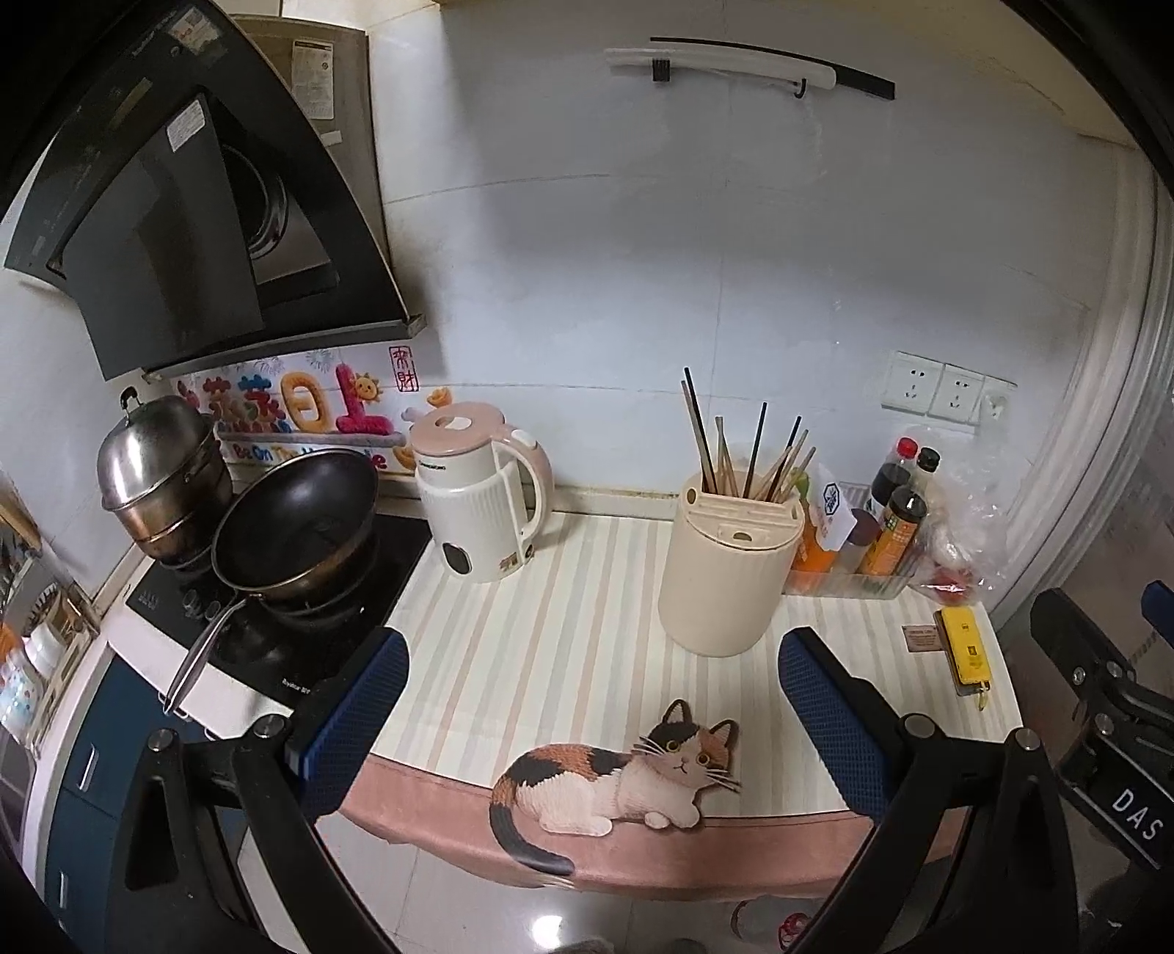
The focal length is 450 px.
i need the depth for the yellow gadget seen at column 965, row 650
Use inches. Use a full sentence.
Measured from the camera, the yellow gadget seen at column 965, row 650 is 18.9 inches away.
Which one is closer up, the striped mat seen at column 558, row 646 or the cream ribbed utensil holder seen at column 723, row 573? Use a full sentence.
Of the striped mat seen at column 558, row 646 and the cream ribbed utensil holder seen at column 723, row 573, the one in front from the camera's view is the cream ribbed utensil holder.
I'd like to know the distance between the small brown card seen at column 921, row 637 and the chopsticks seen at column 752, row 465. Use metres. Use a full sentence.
Between the small brown card seen at column 921, row 637 and the chopsticks seen at column 752, row 465, the distance is 0.405 metres.
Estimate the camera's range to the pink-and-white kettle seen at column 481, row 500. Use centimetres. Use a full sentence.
The z-distance from the camera to the pink-and-white kettle seen at column 481, row 500 is 56.8 centimetres.
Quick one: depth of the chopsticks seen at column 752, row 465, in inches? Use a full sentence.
From where the picture was taken, the chopsticks seen at column 752, row 465 is about 20.2 inches away.
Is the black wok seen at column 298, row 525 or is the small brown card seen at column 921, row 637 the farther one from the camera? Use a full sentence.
Of the black wok seen at column 298, row 525 and the small brown card seen at column 921, row 637, the one sitting further away is the black wok.
